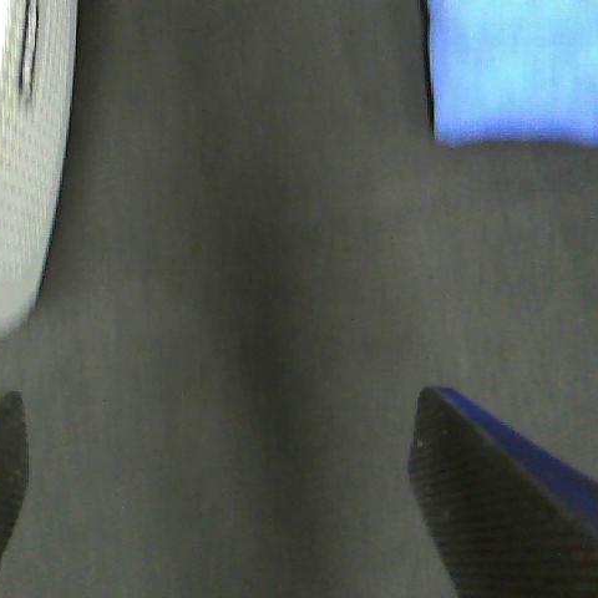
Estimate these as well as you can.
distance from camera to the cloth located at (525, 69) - 14.7 inches
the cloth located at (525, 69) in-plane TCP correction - 7.4 inches to the right and 2.1 inches up
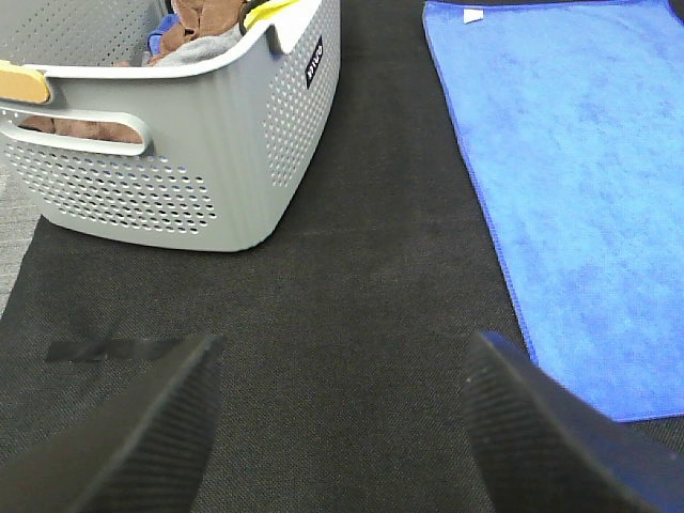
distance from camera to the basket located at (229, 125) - 14.1 inches
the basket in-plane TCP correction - 2.8 inches to the left and 0.5 inches up
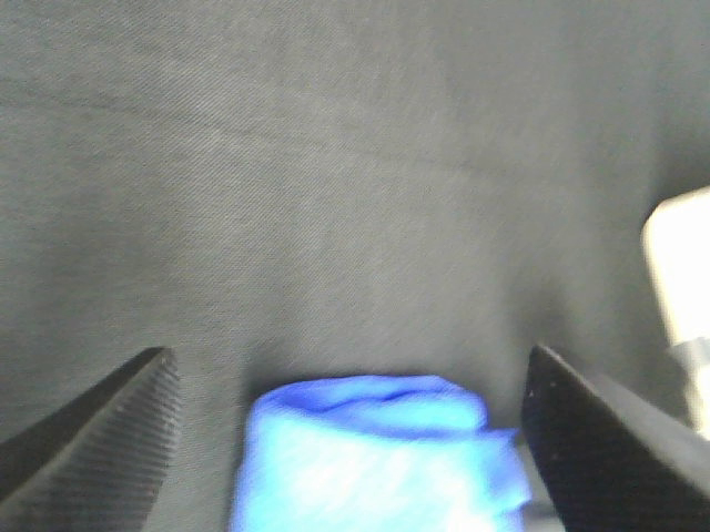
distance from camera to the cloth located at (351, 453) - 11.1 inches
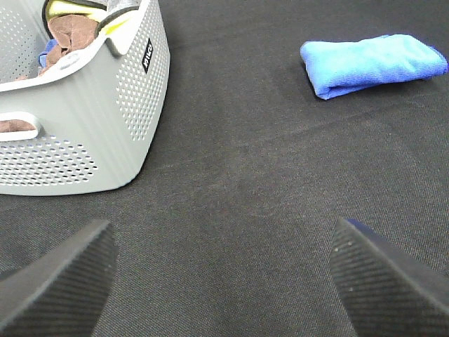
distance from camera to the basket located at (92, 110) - 14.1 inches
